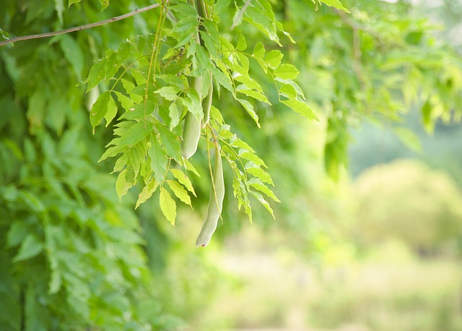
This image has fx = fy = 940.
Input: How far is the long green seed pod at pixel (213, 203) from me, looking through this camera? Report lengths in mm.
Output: 1188 mm
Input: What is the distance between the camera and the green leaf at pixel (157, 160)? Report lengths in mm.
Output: 1176 mm
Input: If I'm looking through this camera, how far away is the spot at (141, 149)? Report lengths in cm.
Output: 120.3 cm
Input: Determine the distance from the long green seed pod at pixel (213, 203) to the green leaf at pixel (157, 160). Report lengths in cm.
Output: 8.9 cm
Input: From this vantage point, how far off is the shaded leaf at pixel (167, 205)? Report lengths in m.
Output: 1.264 m
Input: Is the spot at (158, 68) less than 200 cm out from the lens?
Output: yes
